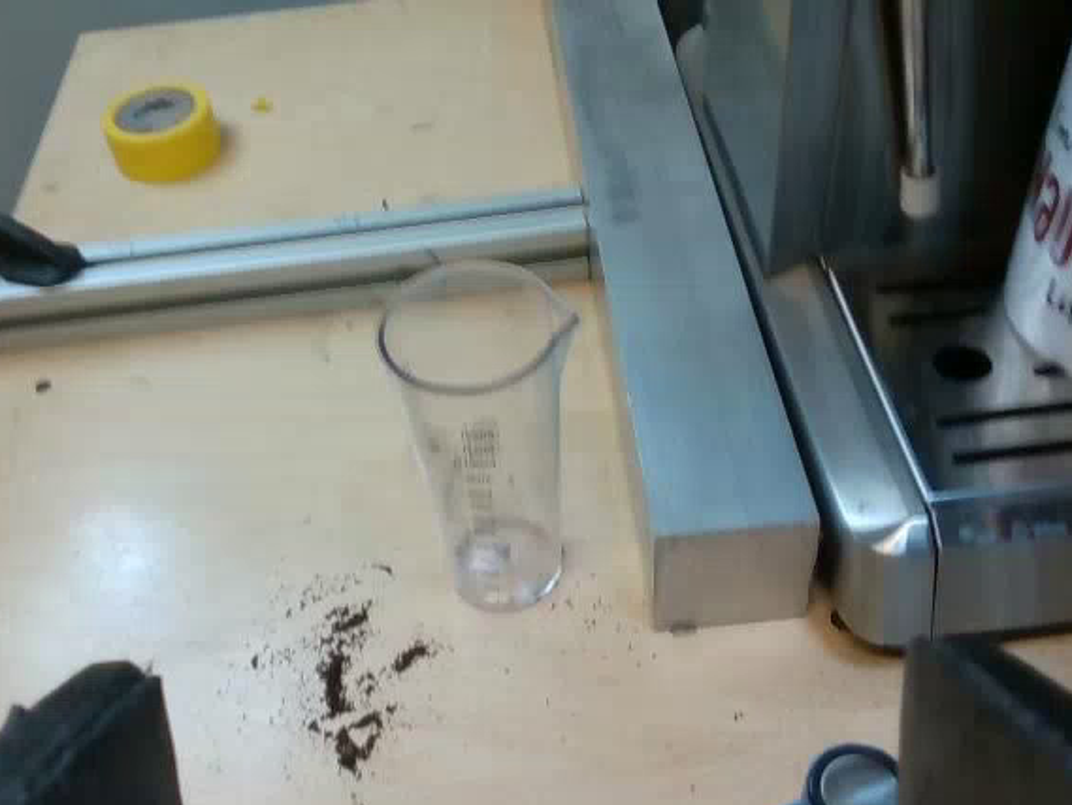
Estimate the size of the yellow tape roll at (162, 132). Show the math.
Actual size ≈ 5.4 cm
Edges: (112, 151), (214, 117)
Size in pixels = √((214 - 112)² + (151 - 117)²) = 108 px
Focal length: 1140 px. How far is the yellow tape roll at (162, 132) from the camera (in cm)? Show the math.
Depth = focal length · actual size / size in pixels = 1140 · 5.4 / 108 = 57.0 cm
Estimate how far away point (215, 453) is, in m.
0.461
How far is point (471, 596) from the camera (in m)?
0.396
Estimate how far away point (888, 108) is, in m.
0.371
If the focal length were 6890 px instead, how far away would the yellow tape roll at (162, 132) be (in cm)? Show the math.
Depth = focal length · actual size / size in pixels = 6890 · 5.4 / 108 = 344.5 cm
